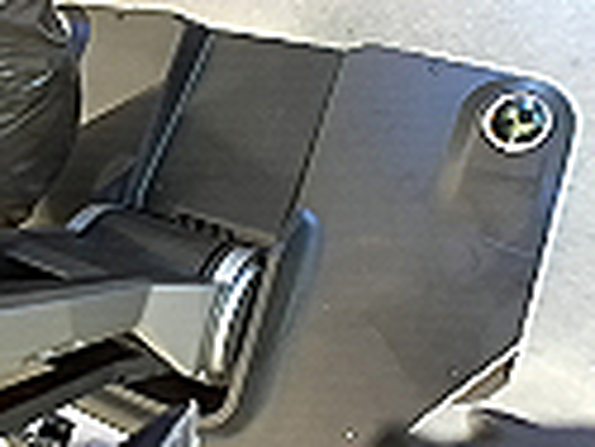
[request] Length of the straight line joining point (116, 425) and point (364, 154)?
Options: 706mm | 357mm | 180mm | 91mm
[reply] 357mm
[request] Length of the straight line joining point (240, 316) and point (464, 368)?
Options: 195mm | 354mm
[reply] 195mm
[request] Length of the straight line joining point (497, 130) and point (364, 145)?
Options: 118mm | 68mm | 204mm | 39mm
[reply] 118mm
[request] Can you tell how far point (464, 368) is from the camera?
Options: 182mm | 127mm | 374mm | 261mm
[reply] 374mm
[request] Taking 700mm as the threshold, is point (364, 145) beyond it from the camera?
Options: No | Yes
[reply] No
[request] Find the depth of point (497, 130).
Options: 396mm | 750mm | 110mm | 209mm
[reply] 396mm
